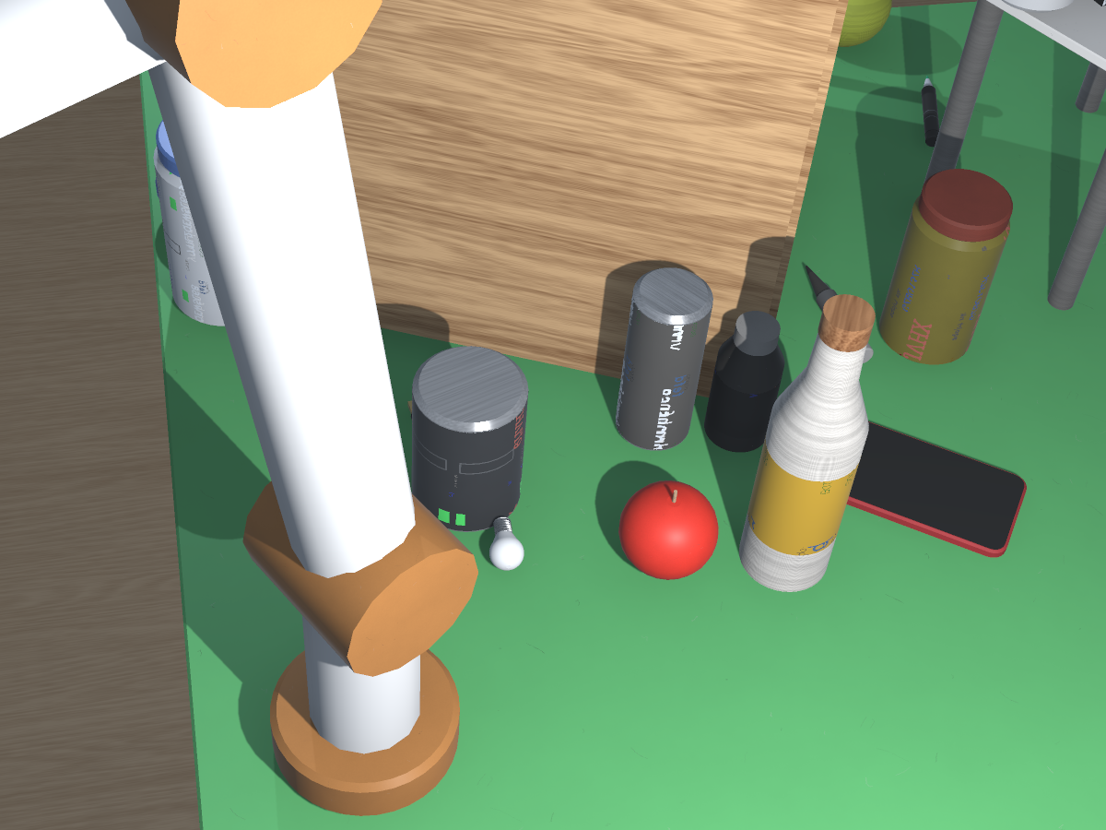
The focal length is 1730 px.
Report the depth value at the spot at 774,431.
[1] 48.9 centimetres [2] 105.3 centimetres
Answer:
[2]
What depth would a depth sensor at the camera report for the bulb at 505,546?
[1] 157.6 centimetres [2] 57.2 centimetres [3] 112.4 centimetres [4] 80.2 centimetres
Answer:
[3]
Please compare the spot at 341,51 and the marker at 930,112 and say which is nearer to the camera.
[1] the marker at 930,112 [2] the spot at 341,51
Answer:
[2]
distance the spot at 895,133 and the bulb at 505,546
[1] 263.0 centimetres [2] 26.8 centimetres [3] 122.8 centimetres [4] 57.4 centimetres
Answer:
[4]
